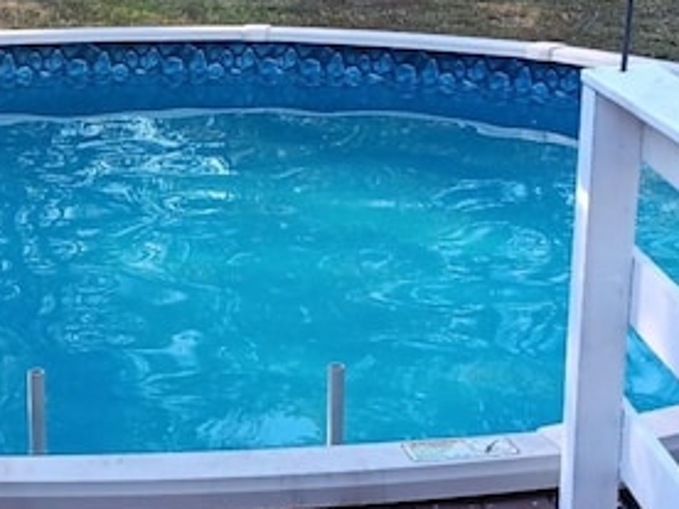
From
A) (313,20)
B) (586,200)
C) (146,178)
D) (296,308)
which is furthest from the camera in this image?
(313,20)

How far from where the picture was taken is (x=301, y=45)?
24.6 ft

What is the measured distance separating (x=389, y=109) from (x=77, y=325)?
2765mm

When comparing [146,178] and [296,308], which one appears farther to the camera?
[146,178]

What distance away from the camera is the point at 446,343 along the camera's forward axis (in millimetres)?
5309

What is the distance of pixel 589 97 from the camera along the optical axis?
8.60 feet

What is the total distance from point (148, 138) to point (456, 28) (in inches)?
79.3

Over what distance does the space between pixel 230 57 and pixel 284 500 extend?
4.95 meters

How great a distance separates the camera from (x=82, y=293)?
18.0 ft

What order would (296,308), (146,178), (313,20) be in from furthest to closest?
(313,20), (146,178), (296,308)

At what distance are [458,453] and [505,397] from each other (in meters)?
1.97

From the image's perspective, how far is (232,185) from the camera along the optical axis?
6549 mm

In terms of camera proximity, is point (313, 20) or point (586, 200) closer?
point (586, 200)

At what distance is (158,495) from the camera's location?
2775mm

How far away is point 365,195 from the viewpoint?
6.54 meters

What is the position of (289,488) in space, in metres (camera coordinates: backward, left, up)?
(-2.82, 0.10, -0.45)

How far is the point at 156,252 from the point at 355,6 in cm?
326

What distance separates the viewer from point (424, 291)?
18.7 feet

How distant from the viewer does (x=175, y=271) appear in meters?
5.70

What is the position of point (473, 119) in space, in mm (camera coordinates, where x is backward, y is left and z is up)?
(-7418, -655, 668)

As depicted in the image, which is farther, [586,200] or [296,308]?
[296,308]

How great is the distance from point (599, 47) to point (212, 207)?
2.47 metres

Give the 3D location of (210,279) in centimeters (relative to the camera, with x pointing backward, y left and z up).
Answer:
(-566, 50, -9)
